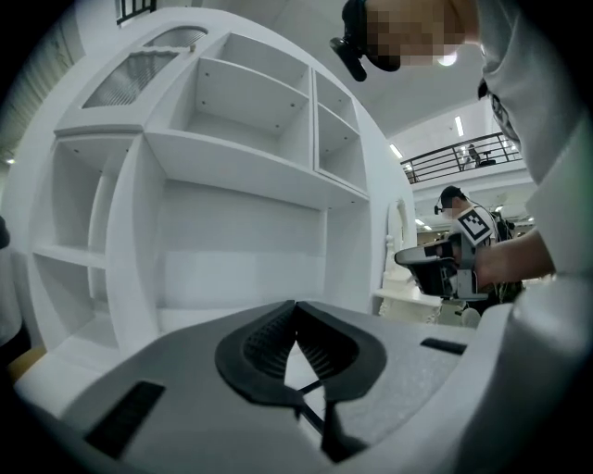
<question>how far away is the point at (244, 178) from the point at (323, 222)
[mm]</question>
<answer>455mm.</answer>
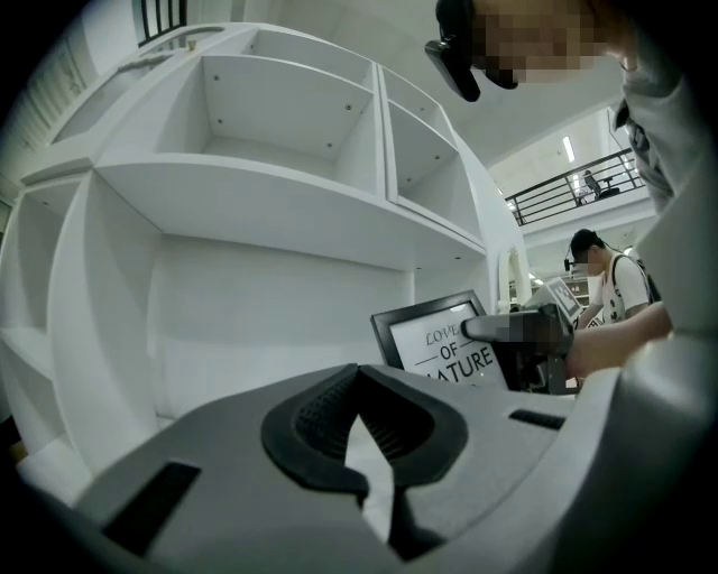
<question>how far away is the point at (411, 174) from the point at (383, 433)
[mm]</question>
<answer>621mm.</answer>
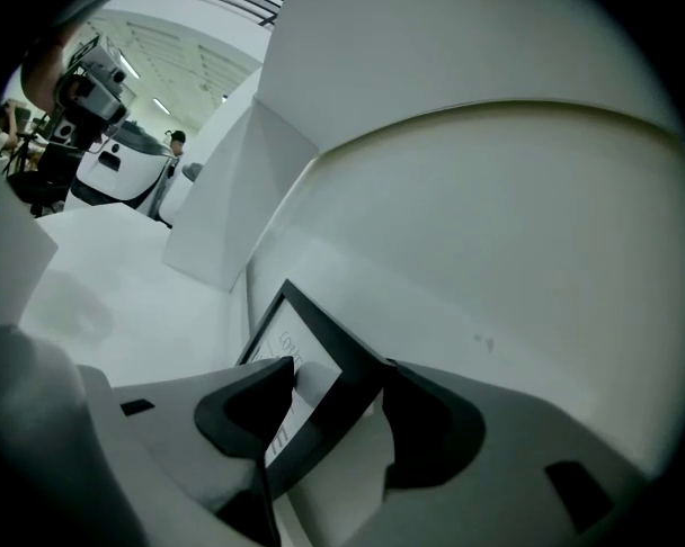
<question>how far away is the point at (466, 325) from the point at (184, 310)
[mm]</question>
<answer>505mm.</answer>
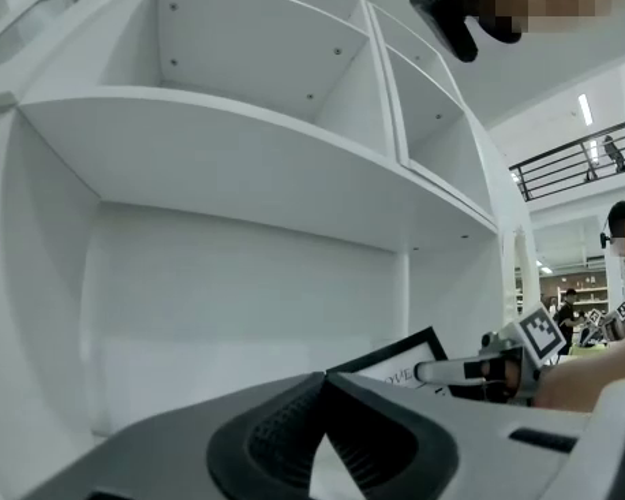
<question>how far away is the point at (280, 355) from the point at (468, 131)
[mm]</question>
<answer>642mm.</answer>
